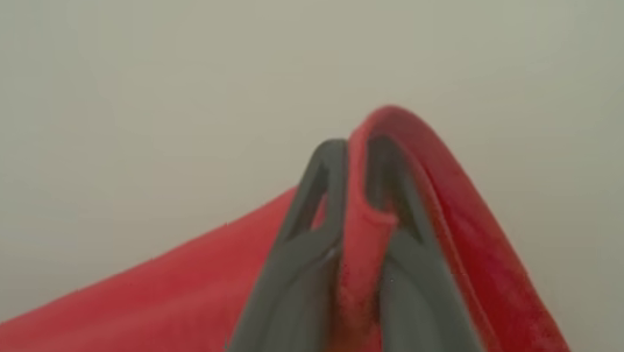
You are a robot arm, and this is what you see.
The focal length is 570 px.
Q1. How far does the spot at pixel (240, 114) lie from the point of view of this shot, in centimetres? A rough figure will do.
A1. Looks like 27 cm.

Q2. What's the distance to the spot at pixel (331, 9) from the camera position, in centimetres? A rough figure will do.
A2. Estimated at 25 cm.

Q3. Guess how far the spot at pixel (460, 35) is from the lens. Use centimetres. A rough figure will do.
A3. Approximately 24 cm.

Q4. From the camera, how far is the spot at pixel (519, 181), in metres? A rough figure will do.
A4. Roughly 0.26 m from the viewpoint.

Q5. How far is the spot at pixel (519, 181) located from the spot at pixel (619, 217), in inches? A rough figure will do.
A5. Straight line: 2 in.

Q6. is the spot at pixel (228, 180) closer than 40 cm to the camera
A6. Yes.

